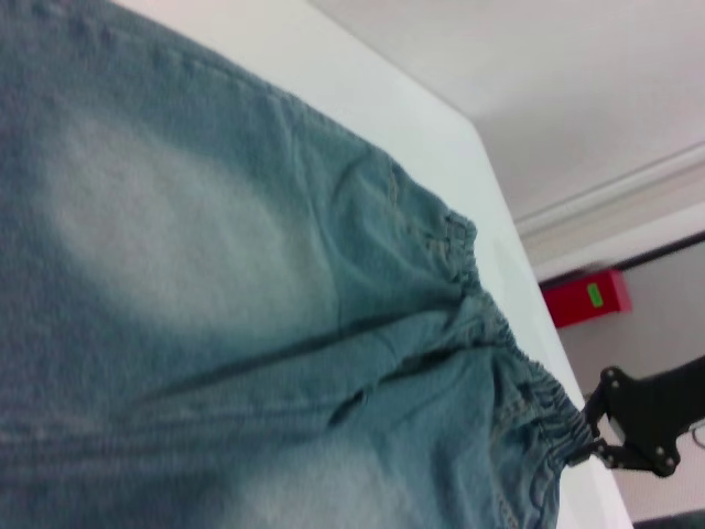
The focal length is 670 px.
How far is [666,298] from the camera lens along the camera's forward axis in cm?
225.7

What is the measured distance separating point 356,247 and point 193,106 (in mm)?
133

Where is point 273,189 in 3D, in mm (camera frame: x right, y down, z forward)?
(-39, -43, 367)

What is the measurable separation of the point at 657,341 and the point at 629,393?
1937mm

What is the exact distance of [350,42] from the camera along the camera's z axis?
588 millimetres

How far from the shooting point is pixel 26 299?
0.218m

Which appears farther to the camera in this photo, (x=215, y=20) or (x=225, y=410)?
(x=215, y=20)

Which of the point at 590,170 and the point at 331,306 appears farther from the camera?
the point at 590,170

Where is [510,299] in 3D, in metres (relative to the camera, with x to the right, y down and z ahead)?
(0.175, 0.034, 0.710)

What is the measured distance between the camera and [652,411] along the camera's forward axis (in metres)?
0.517

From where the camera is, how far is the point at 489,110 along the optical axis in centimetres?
82.6

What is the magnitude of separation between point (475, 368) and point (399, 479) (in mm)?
131

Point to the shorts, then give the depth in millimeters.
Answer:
(221,277), 305 millimeters

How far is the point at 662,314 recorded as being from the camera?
2.267 meters

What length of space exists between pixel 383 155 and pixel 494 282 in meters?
0.246

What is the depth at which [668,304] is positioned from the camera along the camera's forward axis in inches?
88.87

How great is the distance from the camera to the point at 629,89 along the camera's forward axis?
2.917 feet

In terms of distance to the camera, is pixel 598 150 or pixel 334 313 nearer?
pixel 334 313
